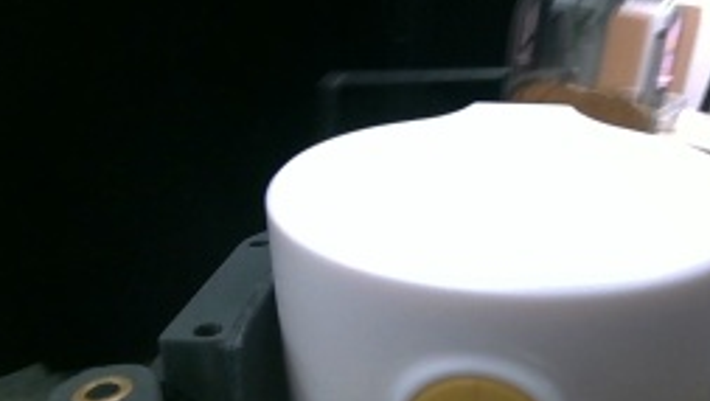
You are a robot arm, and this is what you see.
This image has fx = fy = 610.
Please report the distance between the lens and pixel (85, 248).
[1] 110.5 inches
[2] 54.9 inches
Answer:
2
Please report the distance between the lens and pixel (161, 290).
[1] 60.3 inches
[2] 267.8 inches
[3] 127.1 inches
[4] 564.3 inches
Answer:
1
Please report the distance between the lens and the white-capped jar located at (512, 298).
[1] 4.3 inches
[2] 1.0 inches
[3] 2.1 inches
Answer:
3
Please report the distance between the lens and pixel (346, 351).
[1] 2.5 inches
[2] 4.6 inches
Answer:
1
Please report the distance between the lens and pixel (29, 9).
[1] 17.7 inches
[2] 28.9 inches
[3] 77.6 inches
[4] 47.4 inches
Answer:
4
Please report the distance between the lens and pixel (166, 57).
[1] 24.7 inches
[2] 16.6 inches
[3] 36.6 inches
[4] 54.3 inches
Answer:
4
